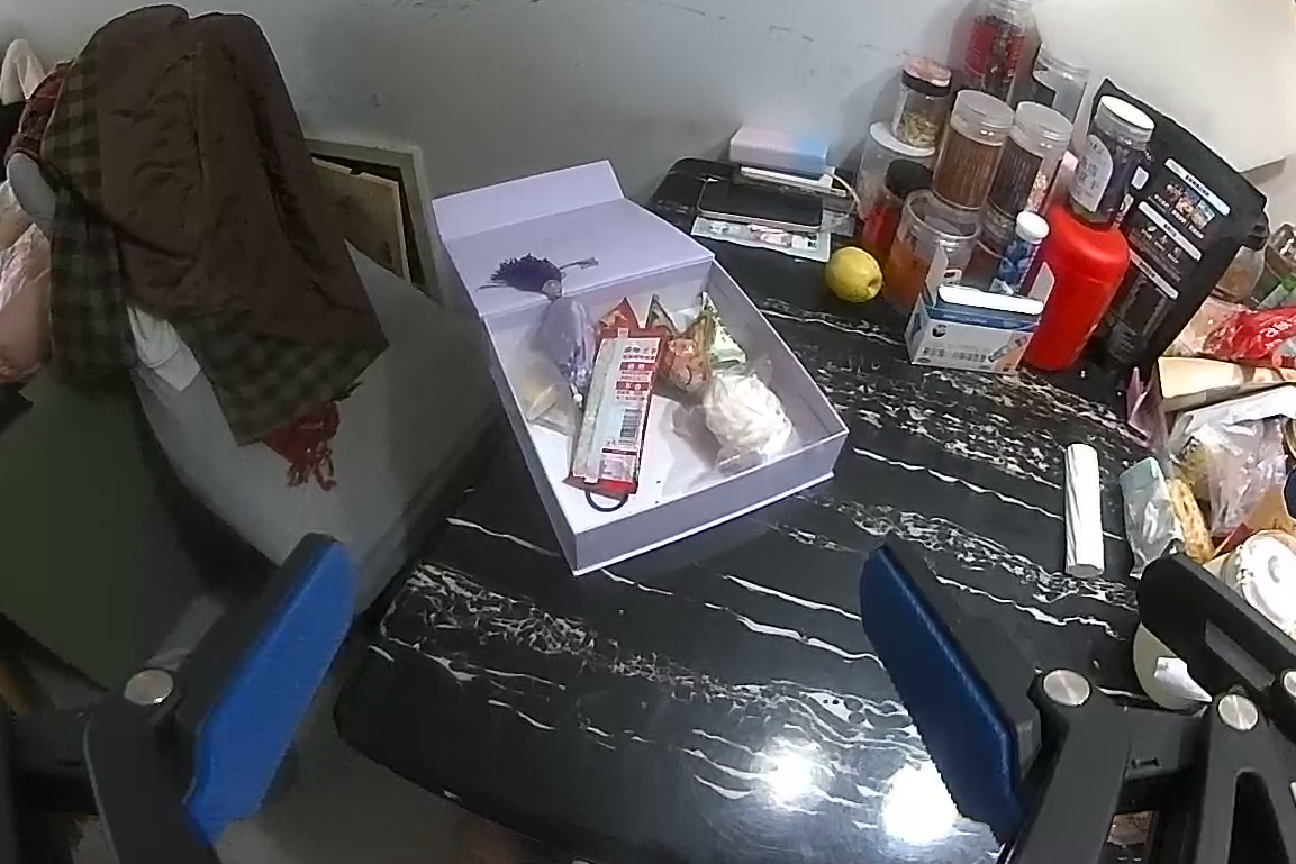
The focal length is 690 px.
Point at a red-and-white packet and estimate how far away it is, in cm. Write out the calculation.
Pixel: (618, 417)
Opposite edges: (597, 506), (630, 328)
Span in the image = √((630 - 597)² + (506 - 328)²) = 181 px
True span ≈ 14.4 cm
Distance from the camera = focal length × true span / span in the image = 690 × 14.4 / 181 = 54.9 cm
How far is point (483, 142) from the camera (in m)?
0.990
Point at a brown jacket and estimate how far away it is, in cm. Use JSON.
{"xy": [210, 176], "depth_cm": 80.0}
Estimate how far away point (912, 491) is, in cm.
51.0
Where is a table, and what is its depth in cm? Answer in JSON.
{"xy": [716, 670], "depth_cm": 41.6}
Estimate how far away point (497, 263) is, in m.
0.660
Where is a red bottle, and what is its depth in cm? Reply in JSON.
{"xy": [1078, 289], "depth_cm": 52.5}
